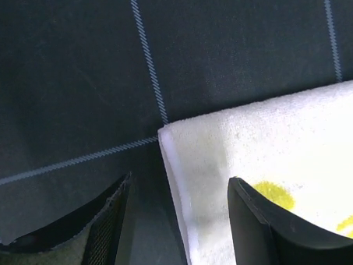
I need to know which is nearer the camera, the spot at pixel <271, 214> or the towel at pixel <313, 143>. spot at pixel <271, 214>
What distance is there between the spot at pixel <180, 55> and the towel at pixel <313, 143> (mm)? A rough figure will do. 91
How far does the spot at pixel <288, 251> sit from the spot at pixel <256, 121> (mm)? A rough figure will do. 107
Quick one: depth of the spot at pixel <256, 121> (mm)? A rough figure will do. 162
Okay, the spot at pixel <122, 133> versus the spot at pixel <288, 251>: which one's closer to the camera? spot at pixel <288, 251>
